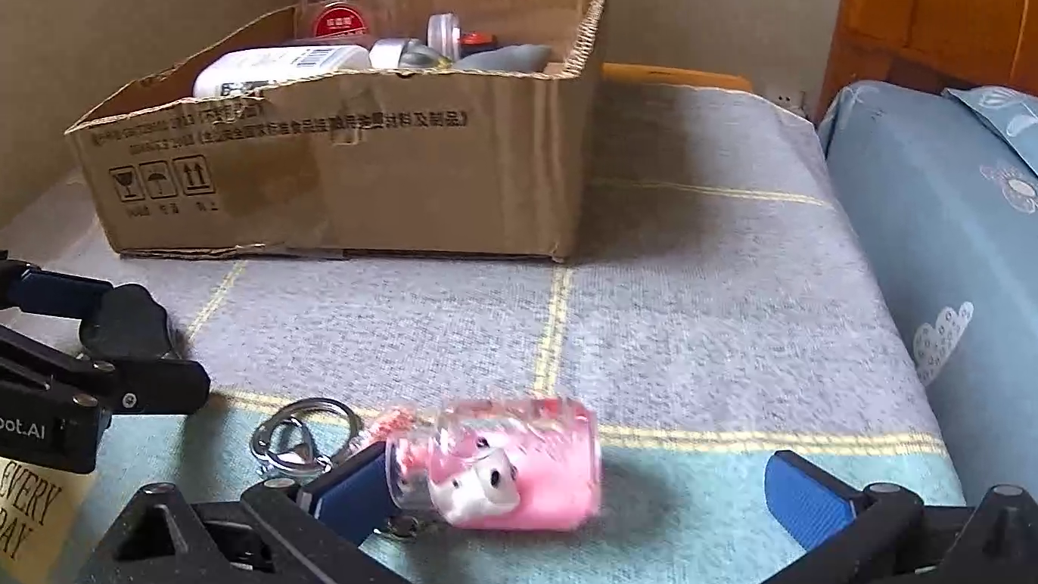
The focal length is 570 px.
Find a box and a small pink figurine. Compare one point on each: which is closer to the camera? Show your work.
Box: at (342, 162), depth ≈ 18.9 cm
Small pink figurine: at (493, 462), depth ≈ 11.6 cm
Depths: 11.6 < 18.9
Closer to the camera: small pink figurine
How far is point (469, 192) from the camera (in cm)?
19.8
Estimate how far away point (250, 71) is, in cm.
20.1
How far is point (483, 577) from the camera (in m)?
0.130
